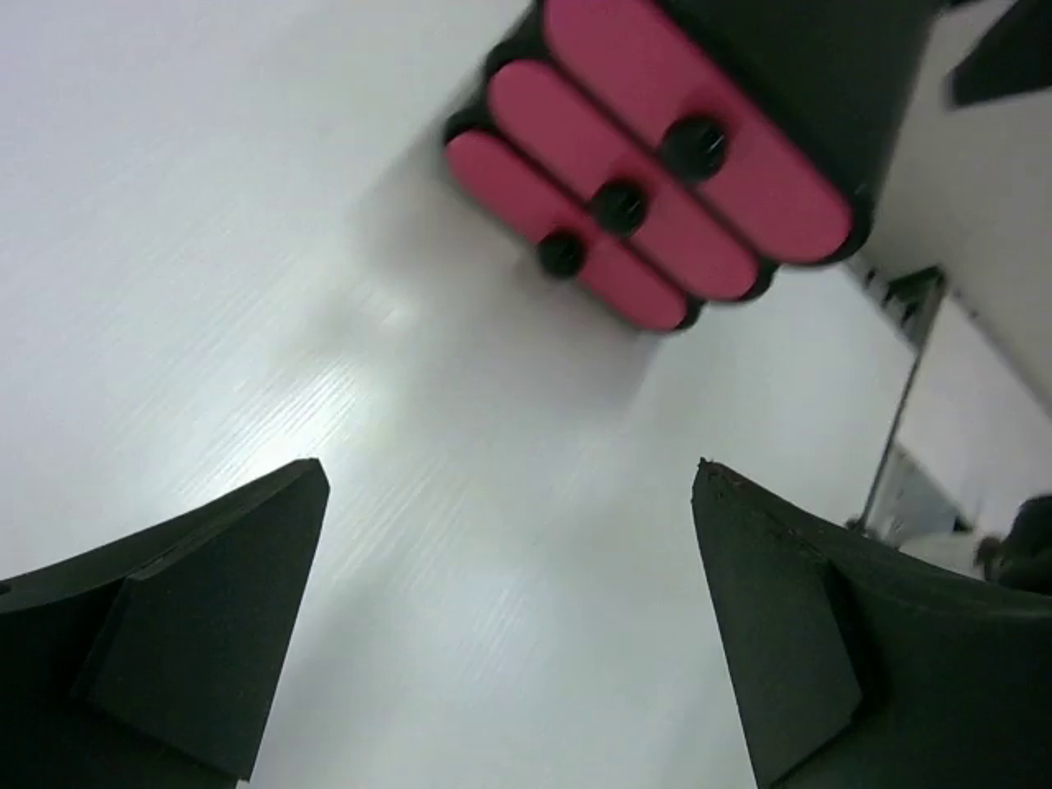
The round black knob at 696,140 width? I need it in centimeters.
roughly 2.9cm
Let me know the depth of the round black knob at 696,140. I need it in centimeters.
The depth is 27.9cm.
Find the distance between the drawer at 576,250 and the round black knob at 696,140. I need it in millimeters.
About 116mm apart.
